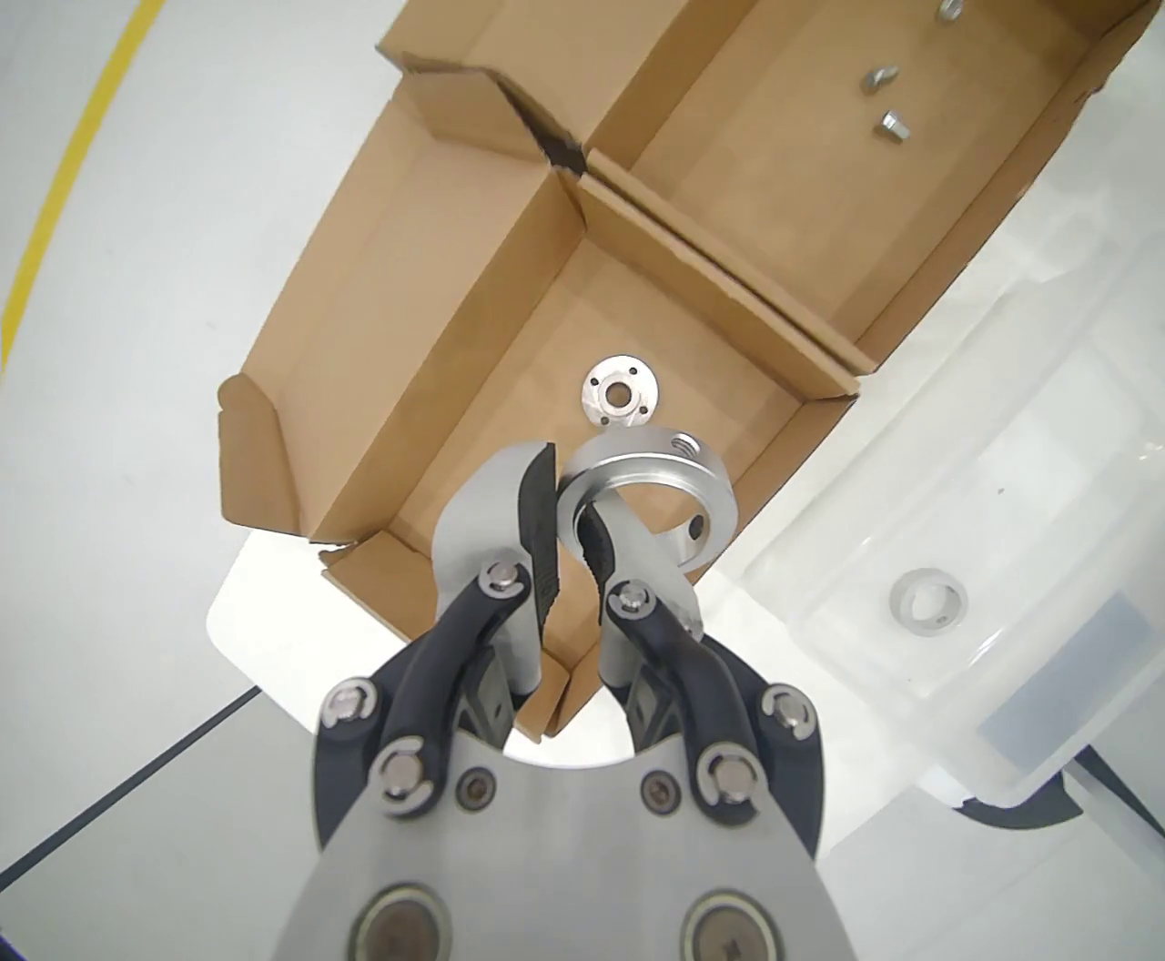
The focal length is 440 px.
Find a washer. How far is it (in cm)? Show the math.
Pixel: (621, 389)
Opposite edges: (581, 392), (658, 389)
Apparent span = sqrt((658 - 581)^2 + (392 - 389)^2) = 77 px
True span: about 5.6 cm
Distance = focal length * true span / apparent span = 440 * 5.6 / 77 = 32.0 cm
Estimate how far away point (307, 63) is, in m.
0.999
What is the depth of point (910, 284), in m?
0.281
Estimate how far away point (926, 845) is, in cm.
108.1
